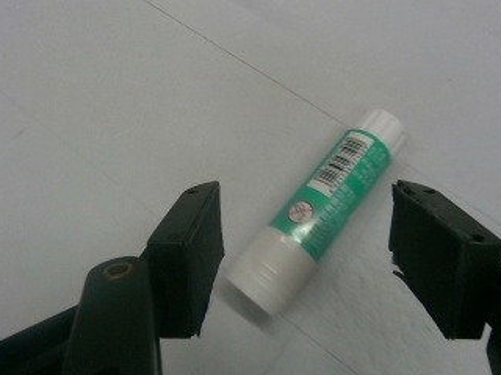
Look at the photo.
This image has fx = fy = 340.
From the viewpoint of this photo, the glue stick is 0.125 m away.
In reality, the glue stick is 0.023 m wide.
The maximum extent of the glue stick is roughly 0.095 m.
